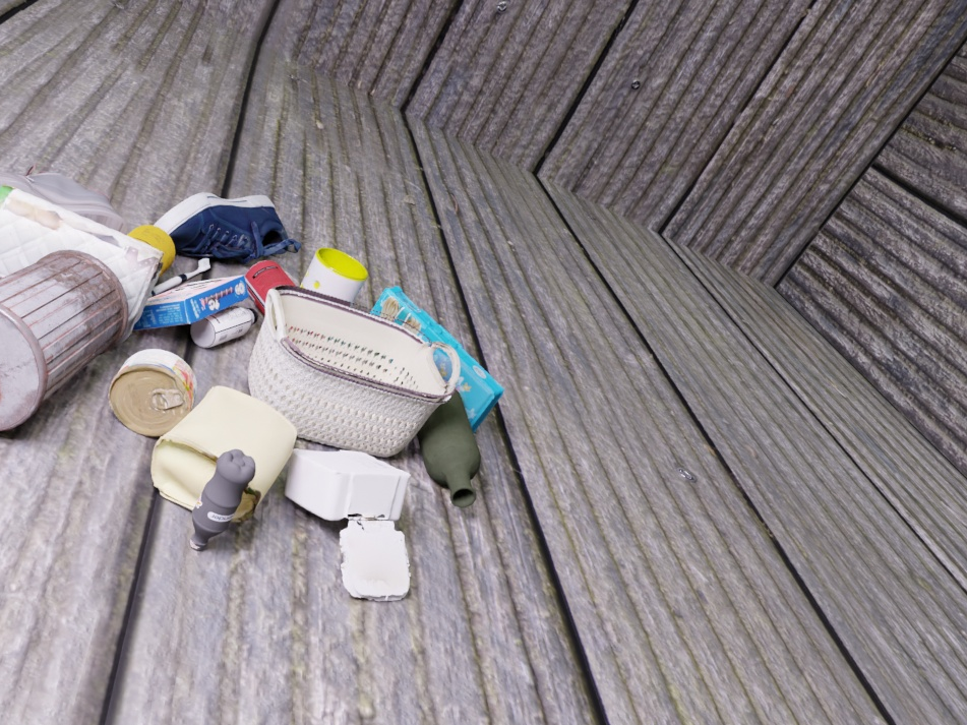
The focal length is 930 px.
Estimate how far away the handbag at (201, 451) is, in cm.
93.0
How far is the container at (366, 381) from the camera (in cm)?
114.4
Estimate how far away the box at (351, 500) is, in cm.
97.0
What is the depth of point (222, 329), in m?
1.202
